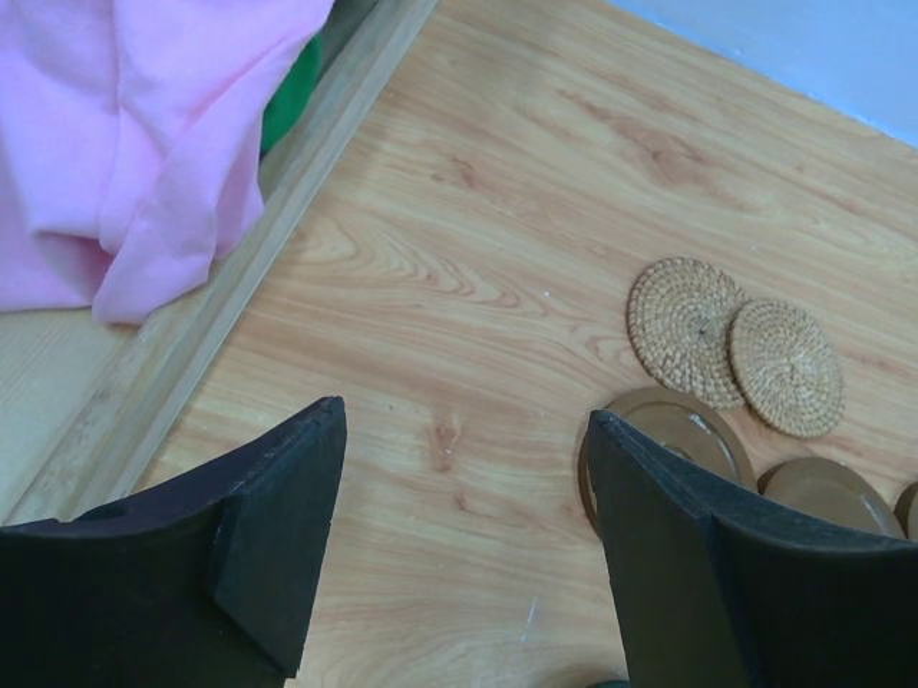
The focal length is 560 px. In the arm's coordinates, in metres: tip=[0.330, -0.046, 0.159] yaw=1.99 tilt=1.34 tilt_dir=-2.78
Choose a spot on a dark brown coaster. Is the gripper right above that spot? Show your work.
Dark brown coaster: pixel (814, 486)
Going straight down, the gripper lands at: (385, 511)
Offset right in the image: about 0.258 m
Offset up in the image: about 0.031 m
Image right, in the arm's axes = (cos(yaw), sin(yaw)) = (cos(1.99), sin(1.99)) = (-0.407, 0.913)
Image up, in the arm's axes = (-sin(yaw), cos(yaw)) = (-0.913, -0.407)
Move = offset right * image right + offset up * image up = 0.258 * (-0.407, 0.913) + 0.031 * (-0.913, -0.407) = (-0.133, 0.223) m
New position = tip + move = (0.330, -0.046) + (-0.133, 0.223) = (0.197, 0.177) m
Distance to move = sqrt((-0.133)^2 + 0.223^2) = 0.260 m
Lined up (within 0.02 m)? 0.260 >= 0.02, so no
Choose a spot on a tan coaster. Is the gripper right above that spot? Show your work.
Tan coaster: pixel (683, 301)
Going straight down, the gripper lands at: (385, 511)
Offset right in the image: about 0.184 m
Offset up in the image: about 0.148 m
Image right, in the arm's axes = (cos(yaw), sin(yaw)) = (cos(1.99), sin(1.99)) = (-0.407, 0.913)
Image up, in the arm's axes = (-sin(yaw), cos(yaw)) = (-0.913, -0.407)
Move = offset right * image right + offset up * image up = 0.184 * (-0.407, 0.913) + 0.148 * (-0.913, -0.407) = (-0.210, 0.108) m
New position = tip + move = (0.330, -0.046) + (-0.210, 0.108) = (0.120, 0.062) m
Distance to move = sqrt((-0.210)^2 + 0.108^2) = 0.236 m
Lined up (within 0.02 m)? 0.236 >= 0.02, so no
